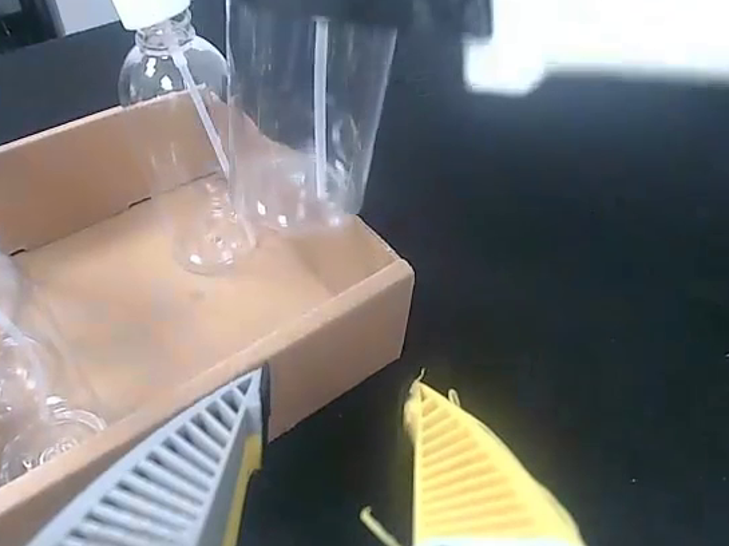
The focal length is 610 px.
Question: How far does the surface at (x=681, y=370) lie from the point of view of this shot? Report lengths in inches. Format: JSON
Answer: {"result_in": 10.5}

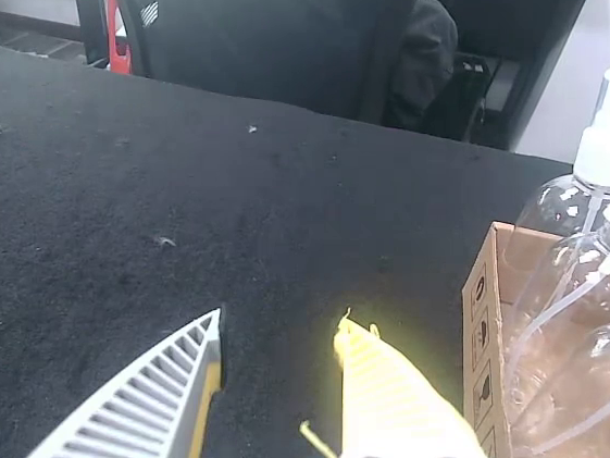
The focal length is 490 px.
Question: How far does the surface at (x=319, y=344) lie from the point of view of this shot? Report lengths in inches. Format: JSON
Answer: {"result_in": 10.4}

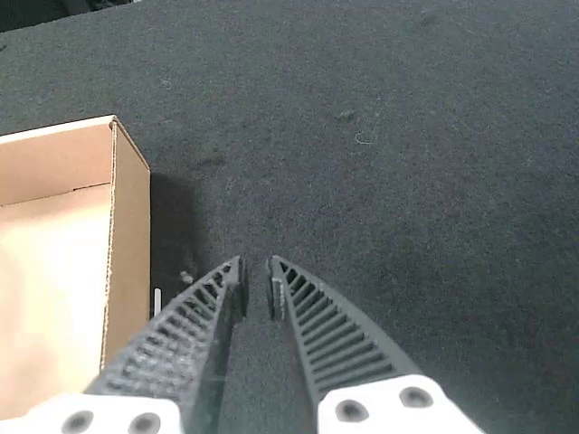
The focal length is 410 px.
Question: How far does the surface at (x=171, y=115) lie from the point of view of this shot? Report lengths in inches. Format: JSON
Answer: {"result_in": 11.5}

